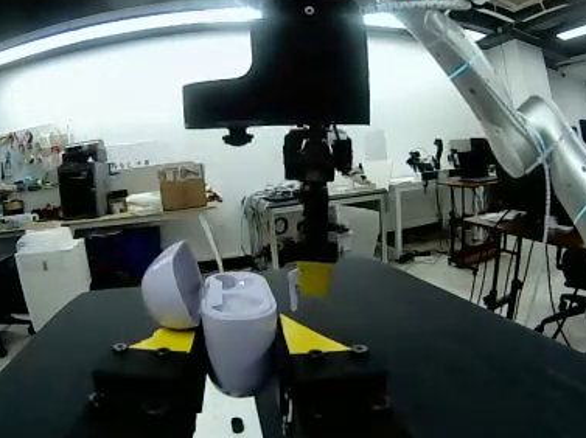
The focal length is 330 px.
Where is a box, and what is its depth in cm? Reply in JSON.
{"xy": [182, 180], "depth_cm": 244.7}
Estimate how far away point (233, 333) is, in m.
0.103
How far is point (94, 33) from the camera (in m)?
2.561
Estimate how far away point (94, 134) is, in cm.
299.2
